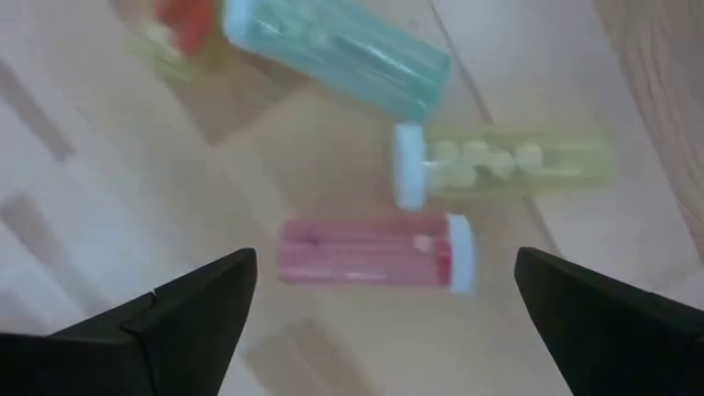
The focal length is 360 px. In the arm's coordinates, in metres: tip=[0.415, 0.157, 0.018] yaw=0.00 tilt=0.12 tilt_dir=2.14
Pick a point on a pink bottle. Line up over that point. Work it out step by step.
Pink bottle: at (407, 249)
Spot straight below the gripper: (385, 232)
Offset right in the image: about 0.008 m
Offset up in the image: about -0.006 m
Image right, in the arm's axes = (cos(yaw), sin(yaw)) = (cos(0.00), sin(0.00)) = (1.000, 0.000)
Image up, in the arm's axes = (-sin(yaw), cos(yaw)) = (0.000, 1.000)
Move = offset right * image right + offset up * image up = 0.008 * (1.000, 0.000) + (-0.006) * (0.000, 1.000) = (0.008, -0.006) m
Goal = tip + move = (0.415, 0.157) + (0.008, -0.006) = (0.423, 0.151) m
Length of the move = sqrt(0.008^2 + (-0.006)^2) = 0.010 m
Lined up before the move (within 0.02 m)? 0.010 < 0.02, so yes
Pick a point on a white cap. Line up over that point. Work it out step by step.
White cap: at (409, 141)
Spot straight below the gripper: (385, 232)
Offset right in the image: about 0.005 m
Offset up in the image: about 0.036 m
Image right, in the arm's axes = (cos(yaw), sin(yaw)) = (cos(0.00), sin(0.00)) = (1.000, 0.000)
Image up, in the arm's axes = (-sin(yaw), cos(yaw)) = (0.000, 1.000)
Move = offset right * image right + offset up * image up = 0.005 * (1.000, 0.000) + 0.036 * (0.000, 1.000) = (0.005, 0.036) m
Goal = tip + move = (0.415, 0.157) + (0.005, 0.036) = (0.420, 0.193) m
Length of the move = sqrt(0.005^2 + 0.036^2) = 0.036 m
Lined up before the move (within 0.02 m)? 0.036 >= 0.02, so no
